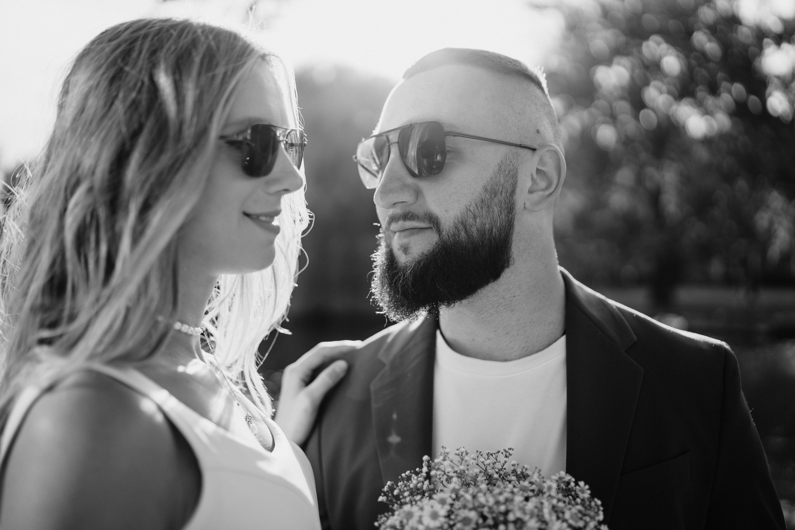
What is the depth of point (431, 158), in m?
0.713
